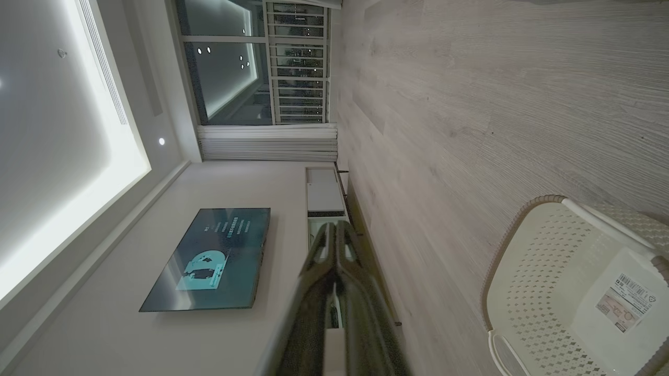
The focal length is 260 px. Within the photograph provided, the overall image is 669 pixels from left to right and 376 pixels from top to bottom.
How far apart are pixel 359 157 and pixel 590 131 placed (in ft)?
6.64

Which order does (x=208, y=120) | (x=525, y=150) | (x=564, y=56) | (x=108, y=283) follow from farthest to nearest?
(x=208, y=120), (x=108, y=283), (x=525, y=150), (x=564, y=56)

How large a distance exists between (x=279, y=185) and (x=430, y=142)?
2.62 metres

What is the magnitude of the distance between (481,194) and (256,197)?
9.037ft

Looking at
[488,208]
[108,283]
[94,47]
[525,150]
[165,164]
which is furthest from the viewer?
[165,164]

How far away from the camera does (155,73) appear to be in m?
3.62

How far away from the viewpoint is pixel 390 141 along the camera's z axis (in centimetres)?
154.0

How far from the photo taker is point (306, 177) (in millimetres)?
2767

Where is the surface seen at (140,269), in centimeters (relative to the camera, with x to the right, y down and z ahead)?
(-155.4, 65.0, 206.4)

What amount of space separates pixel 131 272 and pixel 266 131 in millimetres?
2539

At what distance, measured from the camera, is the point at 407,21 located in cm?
125.0

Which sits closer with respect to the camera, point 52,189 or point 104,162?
point 52,189

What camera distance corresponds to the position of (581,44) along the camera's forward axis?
0.44 m

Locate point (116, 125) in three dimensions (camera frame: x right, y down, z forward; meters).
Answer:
(-2.595, -0.764, 3.049)

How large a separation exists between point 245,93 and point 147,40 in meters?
1.44

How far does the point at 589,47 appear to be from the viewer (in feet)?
1.41

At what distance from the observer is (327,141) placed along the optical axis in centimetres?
403.9

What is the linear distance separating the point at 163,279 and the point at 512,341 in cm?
213.7

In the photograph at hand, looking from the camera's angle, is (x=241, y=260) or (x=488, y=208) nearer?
(x=488, y=208)

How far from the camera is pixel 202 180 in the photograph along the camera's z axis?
11.501ft

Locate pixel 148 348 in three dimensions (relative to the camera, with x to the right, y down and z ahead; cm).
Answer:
(-111.3, 95.5, 152.6)

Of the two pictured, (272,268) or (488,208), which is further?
(272,268)

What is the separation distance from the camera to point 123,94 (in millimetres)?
2985
